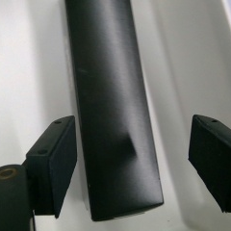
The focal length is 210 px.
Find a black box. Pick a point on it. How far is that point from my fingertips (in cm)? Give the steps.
Where the fingertips would meet: at (132, 127), depth ~ 11.2 cm
Black box: at (115, 96), depth ~ 13.8 cm
Ahead = object depth - fingertip depth = 13.8 - 11.2 = 2.6 cm
Right of the fingertips ~ -1.0 cm
Down from the fingertips ~ -1.9 cm
Total distance = sqrt(ahead**2 + right**2 + down**2) = sqrt(2.6**2 + (-1.0)**2 + (-1.9)**2) = 3.4 cm
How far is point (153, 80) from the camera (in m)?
0.213
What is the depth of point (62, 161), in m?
0.078
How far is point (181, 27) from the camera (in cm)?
18.9
